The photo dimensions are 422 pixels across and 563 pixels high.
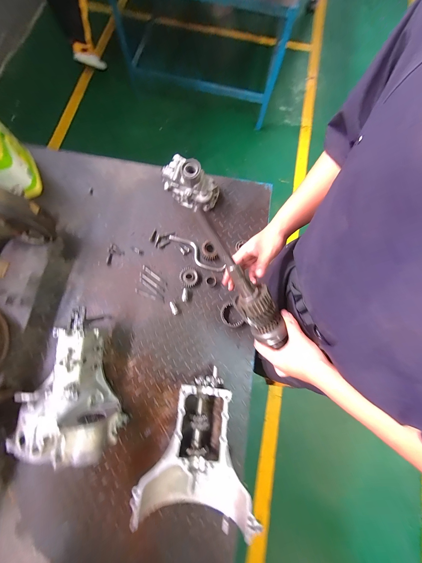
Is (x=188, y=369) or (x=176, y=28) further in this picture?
(x=176, y=28)

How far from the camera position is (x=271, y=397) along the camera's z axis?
4.150ft

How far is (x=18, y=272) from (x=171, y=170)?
63.5 cm

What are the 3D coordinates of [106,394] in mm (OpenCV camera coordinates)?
(-312, 337, 610)

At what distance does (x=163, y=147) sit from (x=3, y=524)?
2035 millimetres

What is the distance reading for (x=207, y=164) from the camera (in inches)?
67.82

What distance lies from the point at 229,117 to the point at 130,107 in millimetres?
755

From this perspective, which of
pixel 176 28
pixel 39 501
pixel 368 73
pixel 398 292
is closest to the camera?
pixel 398 292

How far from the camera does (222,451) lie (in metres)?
0.508

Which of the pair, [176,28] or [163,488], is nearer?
[163,488]

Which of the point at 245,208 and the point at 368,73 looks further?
the point at 245,208

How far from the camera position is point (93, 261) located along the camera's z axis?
741 mm

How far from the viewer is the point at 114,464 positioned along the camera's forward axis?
594 millimetres

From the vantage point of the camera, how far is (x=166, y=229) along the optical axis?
769 millimetres

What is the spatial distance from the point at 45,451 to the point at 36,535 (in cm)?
28.0

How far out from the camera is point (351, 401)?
325 mm

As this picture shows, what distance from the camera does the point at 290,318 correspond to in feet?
1.266

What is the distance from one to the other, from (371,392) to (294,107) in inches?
92.42

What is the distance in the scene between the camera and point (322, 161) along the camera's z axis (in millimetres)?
406

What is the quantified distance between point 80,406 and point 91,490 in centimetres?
25.2

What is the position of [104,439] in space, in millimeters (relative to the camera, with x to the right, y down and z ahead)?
(-275, 409, 530)

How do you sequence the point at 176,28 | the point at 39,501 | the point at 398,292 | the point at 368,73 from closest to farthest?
the point at 398,292 → the point at 368,73 → the point at 39,501 → the point at 176,28

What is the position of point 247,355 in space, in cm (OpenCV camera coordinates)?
(12.2, 24.9, 69.1)
